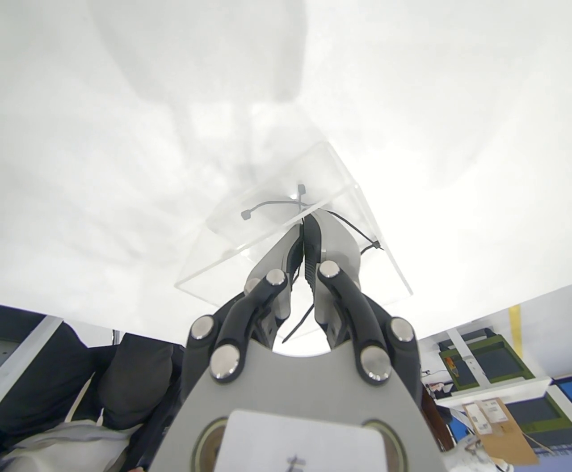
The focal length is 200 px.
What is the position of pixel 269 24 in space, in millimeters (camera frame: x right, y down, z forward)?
(-12, -69, 70)

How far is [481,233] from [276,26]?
18.9cm

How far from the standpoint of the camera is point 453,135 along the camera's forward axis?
0.10 meters

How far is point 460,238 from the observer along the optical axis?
0.517 ft

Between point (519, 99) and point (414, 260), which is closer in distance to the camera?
point (519, 99)

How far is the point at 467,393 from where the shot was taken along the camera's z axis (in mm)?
1169

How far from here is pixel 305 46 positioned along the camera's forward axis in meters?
0.07

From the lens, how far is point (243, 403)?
0.168ft

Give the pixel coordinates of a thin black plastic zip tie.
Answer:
[374, 245]

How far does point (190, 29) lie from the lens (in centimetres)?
6.9

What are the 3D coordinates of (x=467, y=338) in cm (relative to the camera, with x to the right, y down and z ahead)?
(175.9, 125.7, 213.5)

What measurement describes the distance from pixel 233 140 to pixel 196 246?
8.0 cm

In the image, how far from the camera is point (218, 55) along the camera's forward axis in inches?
2.92

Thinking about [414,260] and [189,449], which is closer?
[189,449]

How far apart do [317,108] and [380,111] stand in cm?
3.0

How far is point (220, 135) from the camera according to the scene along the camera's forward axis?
0.301ft

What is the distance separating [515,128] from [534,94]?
1.5 centimetres

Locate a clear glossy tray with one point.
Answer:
(224, 254)

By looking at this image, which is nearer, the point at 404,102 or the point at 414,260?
the point at 404,102
